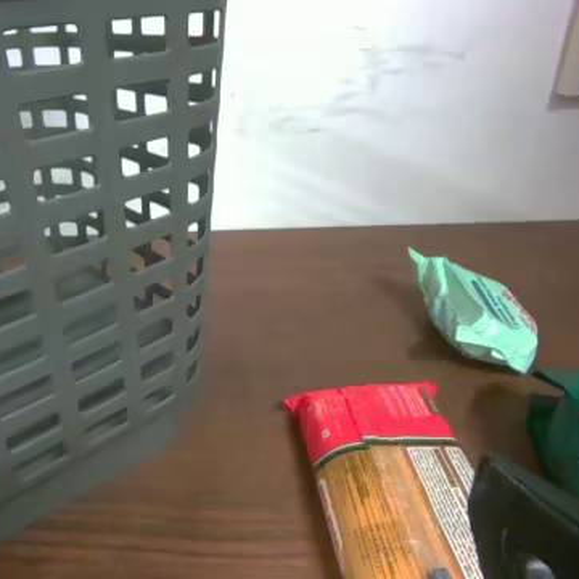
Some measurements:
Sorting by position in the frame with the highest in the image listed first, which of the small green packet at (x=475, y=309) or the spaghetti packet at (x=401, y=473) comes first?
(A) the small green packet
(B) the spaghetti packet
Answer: (A)
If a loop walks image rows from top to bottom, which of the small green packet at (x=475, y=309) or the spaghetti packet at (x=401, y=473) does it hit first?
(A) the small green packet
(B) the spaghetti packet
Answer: (A)
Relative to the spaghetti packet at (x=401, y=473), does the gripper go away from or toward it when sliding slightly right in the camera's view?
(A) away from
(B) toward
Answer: (B)
